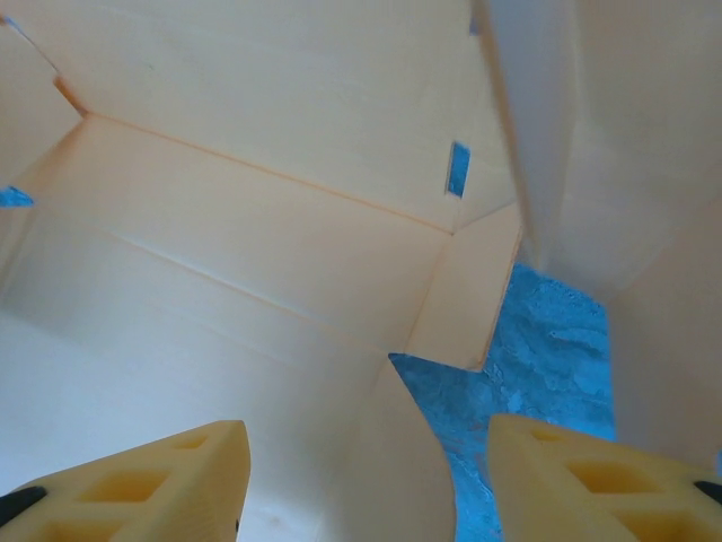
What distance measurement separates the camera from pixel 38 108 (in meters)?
0.145

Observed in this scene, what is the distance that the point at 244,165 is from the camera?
149 millimetres

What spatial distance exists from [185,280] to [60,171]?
6.5 centimetres

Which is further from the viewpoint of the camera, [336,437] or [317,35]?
[336,437]

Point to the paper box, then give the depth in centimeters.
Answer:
[226,259], 14.5 centimeters

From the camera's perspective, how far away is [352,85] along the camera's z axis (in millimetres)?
97

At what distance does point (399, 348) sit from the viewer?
0.441ft

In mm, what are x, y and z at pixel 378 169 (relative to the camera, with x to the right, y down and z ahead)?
(4, -28, 122)

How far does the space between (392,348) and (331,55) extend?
82 mm

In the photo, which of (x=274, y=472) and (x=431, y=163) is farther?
(x=274, y=472)

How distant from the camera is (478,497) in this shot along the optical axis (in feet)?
0.593

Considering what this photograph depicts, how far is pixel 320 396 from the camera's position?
0.134m

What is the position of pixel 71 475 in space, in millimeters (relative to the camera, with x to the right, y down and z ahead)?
(-46, 32, 69)

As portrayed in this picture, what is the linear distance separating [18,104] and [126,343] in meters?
0.084

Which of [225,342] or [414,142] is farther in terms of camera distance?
[225,342]

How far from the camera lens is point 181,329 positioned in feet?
0.466

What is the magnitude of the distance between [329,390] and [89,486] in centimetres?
7.5

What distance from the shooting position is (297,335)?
0.453 feet
